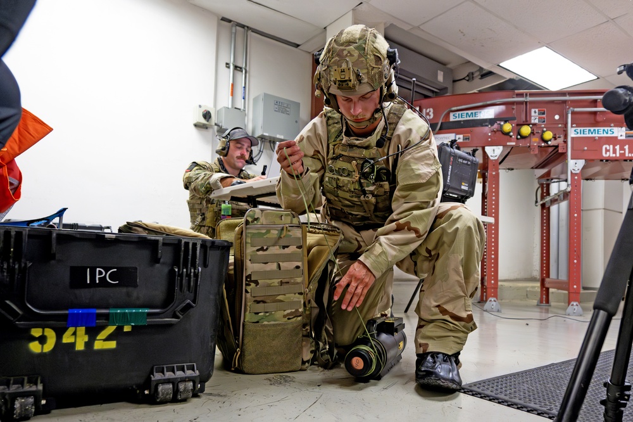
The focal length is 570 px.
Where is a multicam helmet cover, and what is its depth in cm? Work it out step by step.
Pixel: (356, 65)
Edge pixels: (314, 77), (397, 54)
Size in the image = √((397 − 314)² + (77 − 54)²) = 86 px
Physical size ≈ 27.8 cm
Depth = focal length × physical size / size in the image = 570 × 27.8 / 86 = 184.3 cm
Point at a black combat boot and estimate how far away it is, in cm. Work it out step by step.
Pixel: (438, 371)
Edge pixels: (415, 364), (461, 379)
Size in the image = √((461 − 415)² + (379 − 364)²) = 48 px
Physical size ≈ 13.8 cm
Depth = focal length × physical size / size in the image = 570 × 13.8 / 48 = 163.9 cm
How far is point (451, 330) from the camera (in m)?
1.735
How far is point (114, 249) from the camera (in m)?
1.411
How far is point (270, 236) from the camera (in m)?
1.804
